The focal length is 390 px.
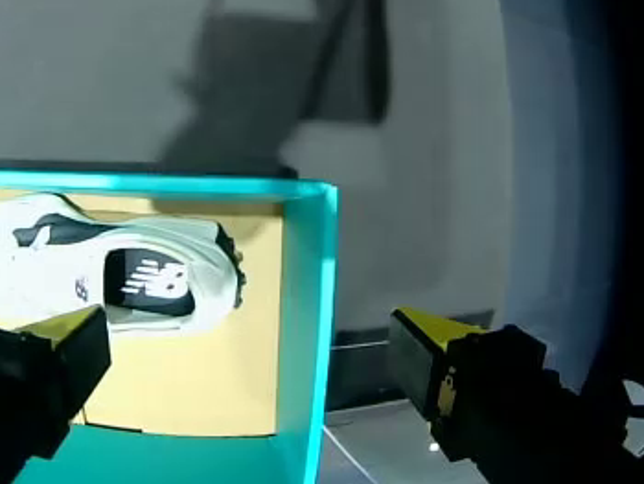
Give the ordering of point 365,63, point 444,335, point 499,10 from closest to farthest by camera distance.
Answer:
point 444,335 → point 365,63 → point 499,10

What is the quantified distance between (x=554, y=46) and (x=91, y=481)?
6.290 feet

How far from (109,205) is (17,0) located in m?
0.253

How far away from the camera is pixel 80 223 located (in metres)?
0.263

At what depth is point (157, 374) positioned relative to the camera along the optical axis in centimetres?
35.8

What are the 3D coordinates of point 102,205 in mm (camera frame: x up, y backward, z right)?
(28, -317, -201)

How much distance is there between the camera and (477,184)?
42.7 centimetres

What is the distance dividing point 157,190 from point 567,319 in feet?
6.230

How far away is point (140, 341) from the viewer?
349 mm

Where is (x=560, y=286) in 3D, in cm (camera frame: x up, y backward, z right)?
(-24.2, -150.0, 106.4)

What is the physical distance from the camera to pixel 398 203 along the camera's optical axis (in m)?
0.401

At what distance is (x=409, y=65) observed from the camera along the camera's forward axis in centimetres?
38.0

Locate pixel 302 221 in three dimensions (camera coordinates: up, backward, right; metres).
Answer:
(0.015, -0.298, -0.015)

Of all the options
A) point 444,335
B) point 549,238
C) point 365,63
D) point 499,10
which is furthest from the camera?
point 549,238

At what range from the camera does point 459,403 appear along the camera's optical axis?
0.268ft

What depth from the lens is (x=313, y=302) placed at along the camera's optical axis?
0.870 ft

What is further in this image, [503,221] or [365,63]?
[503,221]

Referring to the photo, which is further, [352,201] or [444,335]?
[352,201]

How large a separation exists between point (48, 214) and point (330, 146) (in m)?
0.268

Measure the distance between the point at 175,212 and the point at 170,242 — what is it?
0.086 meters

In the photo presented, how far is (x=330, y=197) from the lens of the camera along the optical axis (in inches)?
9.29

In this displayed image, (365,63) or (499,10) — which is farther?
(499,10)

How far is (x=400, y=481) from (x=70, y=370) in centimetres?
24.9
